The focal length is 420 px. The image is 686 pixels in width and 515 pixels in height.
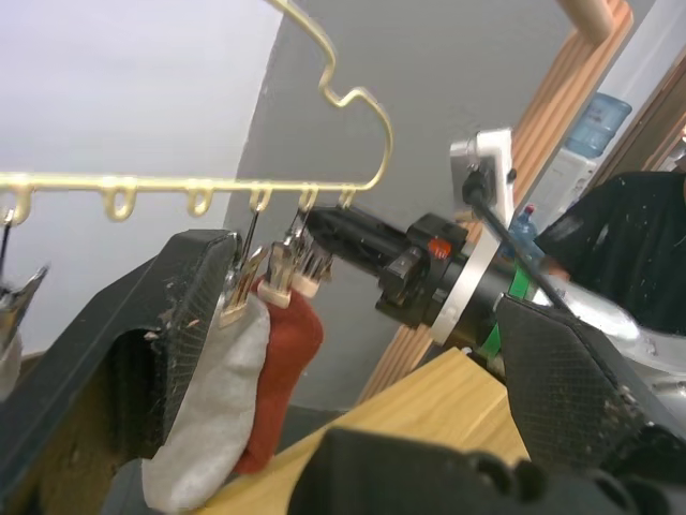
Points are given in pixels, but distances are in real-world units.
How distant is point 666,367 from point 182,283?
0.788 feet

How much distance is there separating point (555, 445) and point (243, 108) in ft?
3.580

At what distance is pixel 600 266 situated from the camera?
880 mm

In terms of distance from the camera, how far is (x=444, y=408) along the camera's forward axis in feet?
1.519

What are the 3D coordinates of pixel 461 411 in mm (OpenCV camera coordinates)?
(136, 172, 461)

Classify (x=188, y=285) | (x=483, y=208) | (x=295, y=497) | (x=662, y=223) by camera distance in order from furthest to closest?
(x=662, y=223)
(x=483, y=208)
(x=188, y=285)
(x=295, y=497)

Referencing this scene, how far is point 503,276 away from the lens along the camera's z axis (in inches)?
8.36

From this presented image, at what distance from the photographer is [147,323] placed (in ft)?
0.207

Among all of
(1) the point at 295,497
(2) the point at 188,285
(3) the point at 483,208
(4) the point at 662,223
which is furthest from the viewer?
(4) the point at 662,223

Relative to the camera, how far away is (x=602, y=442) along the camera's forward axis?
0.222ft

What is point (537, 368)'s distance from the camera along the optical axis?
0.287 feet

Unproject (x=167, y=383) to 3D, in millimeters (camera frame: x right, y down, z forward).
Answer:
(-27, 20, 66)

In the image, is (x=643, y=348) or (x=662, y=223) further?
(x=662, y=223)

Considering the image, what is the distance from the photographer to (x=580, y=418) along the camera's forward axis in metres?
0.073

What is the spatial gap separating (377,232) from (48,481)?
7.51 inches

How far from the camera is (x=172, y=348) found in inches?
2.53

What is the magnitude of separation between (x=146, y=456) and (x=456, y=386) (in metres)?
0.472

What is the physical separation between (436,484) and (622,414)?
0.124 ft

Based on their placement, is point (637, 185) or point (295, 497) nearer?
point (295, 497)

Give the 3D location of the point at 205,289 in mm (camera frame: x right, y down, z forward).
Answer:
(-25, 6, 78)

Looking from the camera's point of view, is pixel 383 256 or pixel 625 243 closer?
pixel 383 256

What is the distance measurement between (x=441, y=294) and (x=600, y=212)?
84.6 centimetres

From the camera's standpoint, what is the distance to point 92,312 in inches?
2.57
